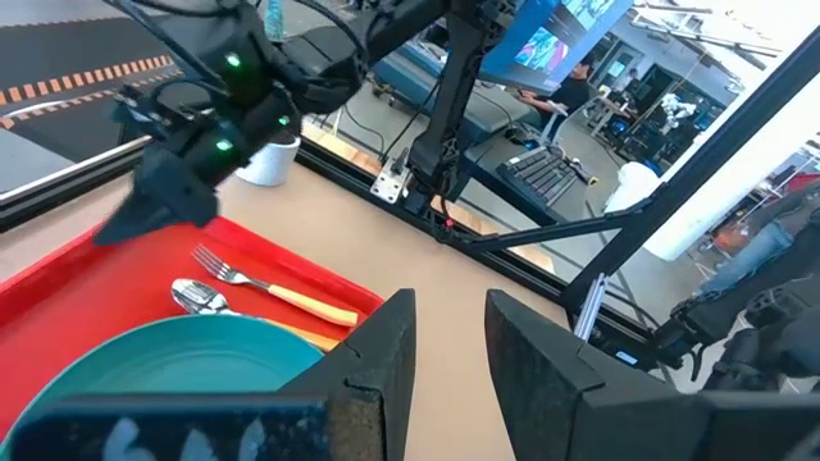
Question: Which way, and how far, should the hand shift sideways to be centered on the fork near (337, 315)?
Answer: 11.0 cm left

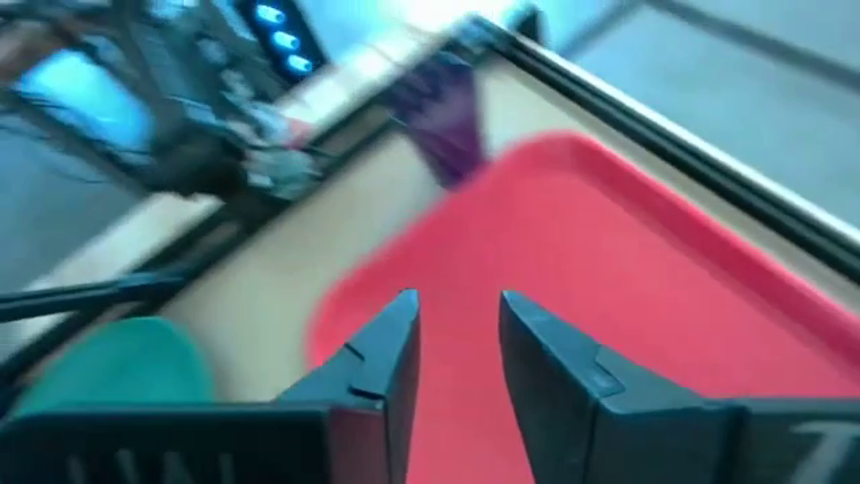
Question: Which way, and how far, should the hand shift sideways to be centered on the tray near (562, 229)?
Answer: 12.4 cm right

